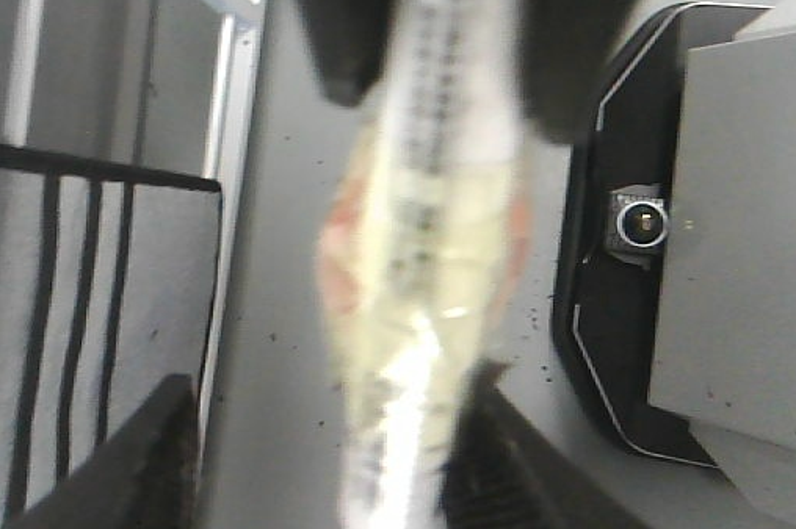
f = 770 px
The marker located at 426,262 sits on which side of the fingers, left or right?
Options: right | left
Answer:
right
